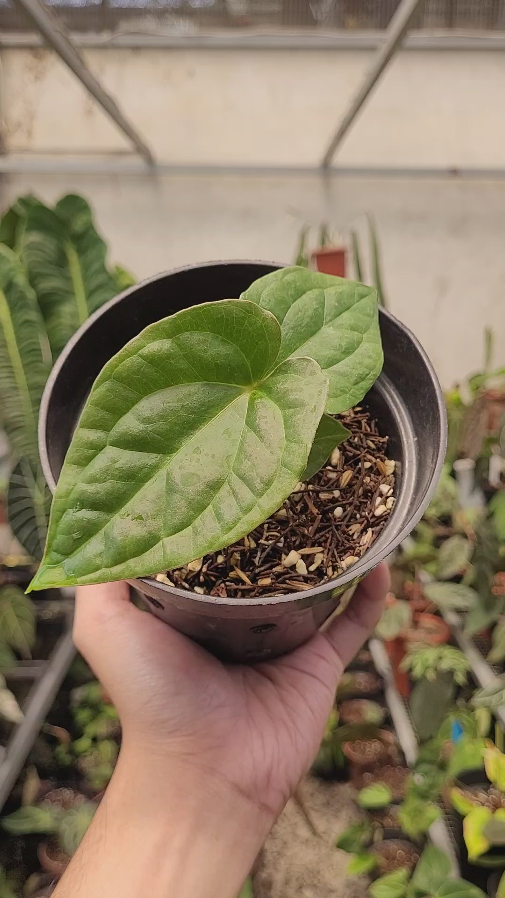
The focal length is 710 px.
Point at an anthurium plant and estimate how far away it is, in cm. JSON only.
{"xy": [208, 426], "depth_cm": 21.6}
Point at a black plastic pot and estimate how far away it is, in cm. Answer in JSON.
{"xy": [388, 401], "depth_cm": 28.9}
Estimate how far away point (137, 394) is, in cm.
20.8
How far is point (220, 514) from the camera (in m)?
0.202
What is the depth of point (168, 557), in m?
0.195
